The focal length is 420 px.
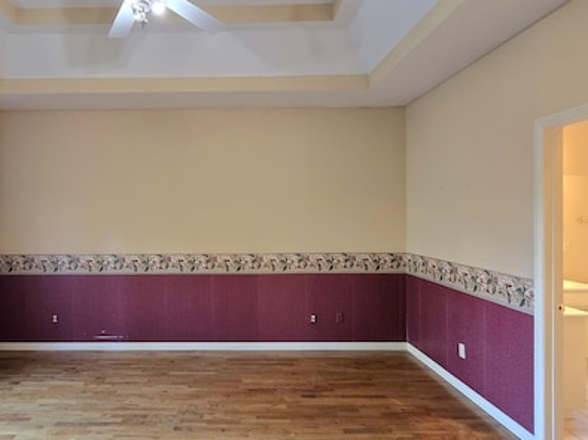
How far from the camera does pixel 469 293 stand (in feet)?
11.9

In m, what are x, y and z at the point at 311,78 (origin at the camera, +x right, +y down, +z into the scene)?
(0.14, -1.29, 3.93)

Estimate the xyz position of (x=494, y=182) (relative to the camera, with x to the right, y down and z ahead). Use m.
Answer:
(1.41, -0.27, 3.29)

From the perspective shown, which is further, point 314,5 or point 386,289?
point 386,289

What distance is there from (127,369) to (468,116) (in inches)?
147

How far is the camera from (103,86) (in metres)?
3.69

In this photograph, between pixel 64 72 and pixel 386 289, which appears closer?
pixel 64 72

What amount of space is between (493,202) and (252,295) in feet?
8.15

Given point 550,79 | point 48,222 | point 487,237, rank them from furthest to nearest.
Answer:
point 48,222, point 487,237, point 550,79

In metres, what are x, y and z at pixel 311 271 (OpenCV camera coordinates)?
(0.17, 0.56, 4.69)

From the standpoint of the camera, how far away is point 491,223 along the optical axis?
3.33 m

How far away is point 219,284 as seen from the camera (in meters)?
4.57

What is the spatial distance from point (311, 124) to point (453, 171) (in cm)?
153

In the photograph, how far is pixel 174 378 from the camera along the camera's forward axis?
3727 millimetres

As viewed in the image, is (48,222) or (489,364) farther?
(48,222)

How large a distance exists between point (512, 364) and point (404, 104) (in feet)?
8.96

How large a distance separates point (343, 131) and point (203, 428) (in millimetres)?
3216

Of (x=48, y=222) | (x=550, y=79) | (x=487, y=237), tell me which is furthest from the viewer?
(x=48, y=222)

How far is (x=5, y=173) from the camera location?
424 centimetres

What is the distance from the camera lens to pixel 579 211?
4.96m

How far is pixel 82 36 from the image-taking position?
344cm

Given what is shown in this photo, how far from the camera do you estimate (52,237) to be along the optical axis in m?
4.33

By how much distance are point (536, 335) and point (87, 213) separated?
4102 millimetres
